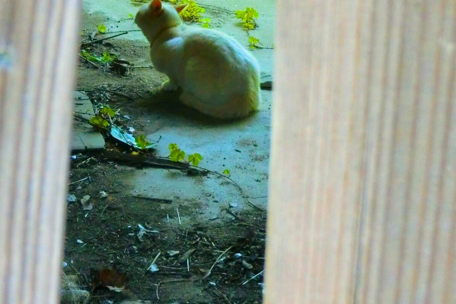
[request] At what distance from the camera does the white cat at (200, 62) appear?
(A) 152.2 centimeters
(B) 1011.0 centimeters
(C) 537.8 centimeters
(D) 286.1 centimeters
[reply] D
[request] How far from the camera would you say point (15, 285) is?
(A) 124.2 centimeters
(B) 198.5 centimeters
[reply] A
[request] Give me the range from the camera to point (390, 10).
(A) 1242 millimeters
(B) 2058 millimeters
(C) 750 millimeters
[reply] A
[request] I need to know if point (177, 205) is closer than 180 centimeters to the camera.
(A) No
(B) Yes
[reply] A
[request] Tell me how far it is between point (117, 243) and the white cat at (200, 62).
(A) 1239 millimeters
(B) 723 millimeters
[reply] B
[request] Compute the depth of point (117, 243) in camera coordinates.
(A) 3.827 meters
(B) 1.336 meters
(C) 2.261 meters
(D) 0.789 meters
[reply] C
